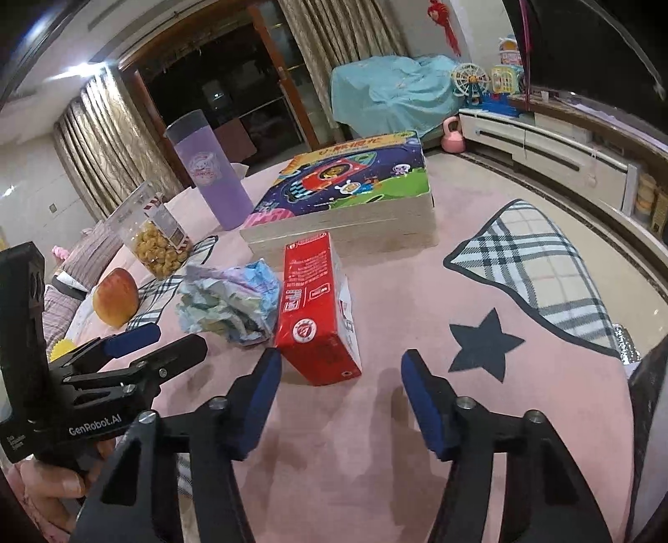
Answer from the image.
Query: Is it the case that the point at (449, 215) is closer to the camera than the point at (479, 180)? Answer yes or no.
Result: yes
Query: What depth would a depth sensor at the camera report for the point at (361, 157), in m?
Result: approx. 0.254 m
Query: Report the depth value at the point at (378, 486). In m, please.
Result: approx. 0.092 m
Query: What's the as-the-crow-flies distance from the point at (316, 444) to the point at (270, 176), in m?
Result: approx. 0.506 m
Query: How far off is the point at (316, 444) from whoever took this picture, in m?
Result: approx. 0.118 m
